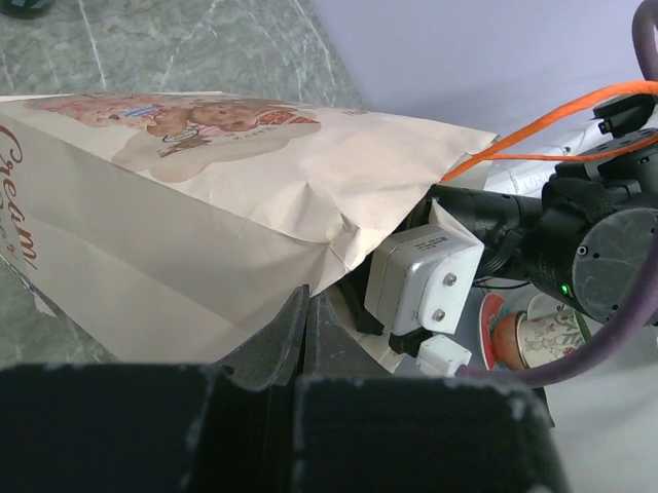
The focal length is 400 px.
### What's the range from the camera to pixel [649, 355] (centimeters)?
88.5

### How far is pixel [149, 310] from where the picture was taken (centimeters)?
19.7

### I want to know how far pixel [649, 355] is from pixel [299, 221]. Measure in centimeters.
106.2

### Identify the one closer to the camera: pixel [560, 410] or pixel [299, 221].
pixel [299, 221]

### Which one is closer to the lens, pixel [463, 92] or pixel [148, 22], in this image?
pixel [148, 22]

